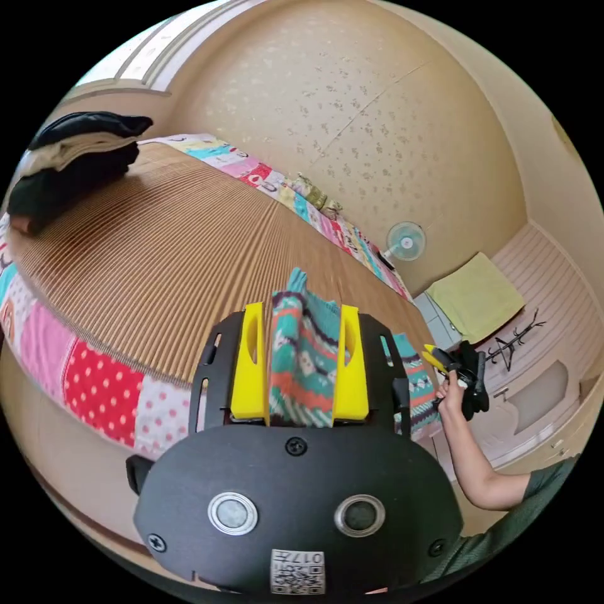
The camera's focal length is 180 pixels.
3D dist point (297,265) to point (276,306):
23 centimetres.
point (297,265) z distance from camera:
56 centimetres.
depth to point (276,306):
38 centimetres.
